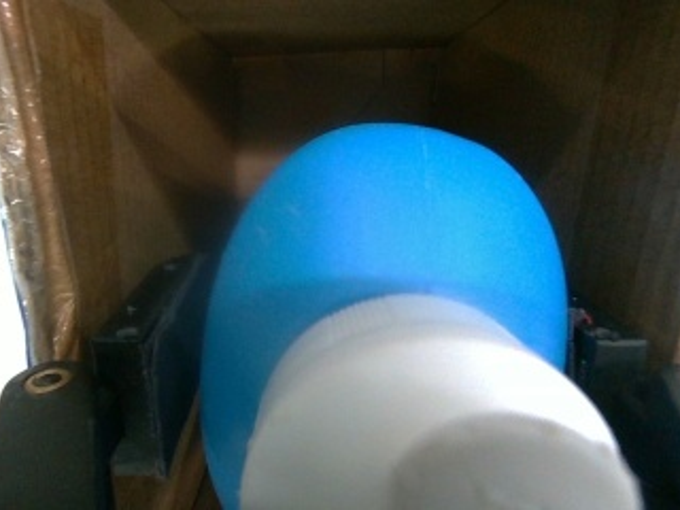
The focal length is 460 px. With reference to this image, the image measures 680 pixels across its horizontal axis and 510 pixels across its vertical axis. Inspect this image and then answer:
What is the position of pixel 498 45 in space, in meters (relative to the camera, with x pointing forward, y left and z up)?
(0.131, -0.043, 0.058)

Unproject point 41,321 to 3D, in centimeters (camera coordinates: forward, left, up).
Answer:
(6.1, 4.2, -0.9)

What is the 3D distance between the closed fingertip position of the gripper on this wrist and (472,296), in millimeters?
45

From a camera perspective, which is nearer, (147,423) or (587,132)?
(147,423)

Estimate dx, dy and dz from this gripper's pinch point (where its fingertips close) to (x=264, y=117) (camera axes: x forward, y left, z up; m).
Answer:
(0.102, 0.036, 0.072)

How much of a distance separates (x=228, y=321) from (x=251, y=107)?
162 millimetres

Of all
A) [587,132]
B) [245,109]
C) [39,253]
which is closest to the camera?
[39,253]

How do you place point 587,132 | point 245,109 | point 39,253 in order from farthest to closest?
point 245,109, point 587,132, point 39,253

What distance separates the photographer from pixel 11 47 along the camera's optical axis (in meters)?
0.06

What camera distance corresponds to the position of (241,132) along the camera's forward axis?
0.704ft

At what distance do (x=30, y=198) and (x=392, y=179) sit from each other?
5.3 centimetres

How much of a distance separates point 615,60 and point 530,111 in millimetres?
18

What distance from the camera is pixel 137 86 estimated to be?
8.1 centimetres

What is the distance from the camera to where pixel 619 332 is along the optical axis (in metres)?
0.07

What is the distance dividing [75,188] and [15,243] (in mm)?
14

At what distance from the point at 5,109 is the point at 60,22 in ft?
0.06

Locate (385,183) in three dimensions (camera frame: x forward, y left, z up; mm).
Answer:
(72, -7, 11)

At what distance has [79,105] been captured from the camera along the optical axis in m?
0.07

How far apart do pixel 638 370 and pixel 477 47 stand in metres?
0.12

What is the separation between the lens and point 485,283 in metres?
0.07

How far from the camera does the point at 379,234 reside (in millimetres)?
71

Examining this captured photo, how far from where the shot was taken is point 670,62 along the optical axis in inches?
2.94

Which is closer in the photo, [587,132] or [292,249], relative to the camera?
[292,249]

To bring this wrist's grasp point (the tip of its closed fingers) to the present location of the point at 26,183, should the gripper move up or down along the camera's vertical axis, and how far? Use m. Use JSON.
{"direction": "up", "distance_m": 0.017}

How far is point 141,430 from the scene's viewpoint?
2.65 inches

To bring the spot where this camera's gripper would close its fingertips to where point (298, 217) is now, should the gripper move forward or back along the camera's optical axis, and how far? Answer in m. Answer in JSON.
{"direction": "back", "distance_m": 0.040}

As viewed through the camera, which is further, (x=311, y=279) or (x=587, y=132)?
(x=587, y=132)
